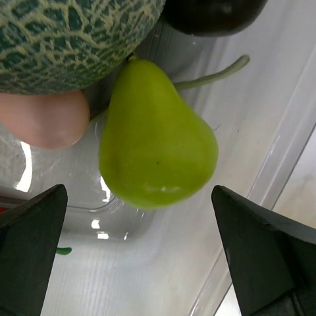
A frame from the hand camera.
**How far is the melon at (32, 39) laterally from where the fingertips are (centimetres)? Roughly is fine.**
Left by 3 cm

